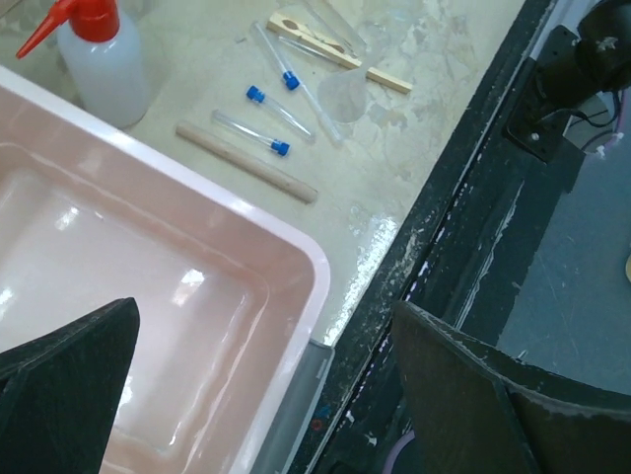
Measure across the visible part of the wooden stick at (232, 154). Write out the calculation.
Physical size ~ 15.2 cm
Opposite edges: (178, 125), (315, 199)
Size in the image = sqrt((315 - 178)**2 + (199 - 125)**2) = 156 px
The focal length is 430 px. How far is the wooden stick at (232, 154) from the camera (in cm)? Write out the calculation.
Depth = focal length * physical size / size in the image = 430 * 15.2 / 156 = 41.9 cm
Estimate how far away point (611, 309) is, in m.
0.494
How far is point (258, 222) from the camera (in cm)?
26.9
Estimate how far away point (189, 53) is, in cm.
43.9
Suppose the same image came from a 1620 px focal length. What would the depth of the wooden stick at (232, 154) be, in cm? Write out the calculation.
Depth = focal length * physical size / size in the image = 1620 * 15.2 / 156 = 157.8 cm
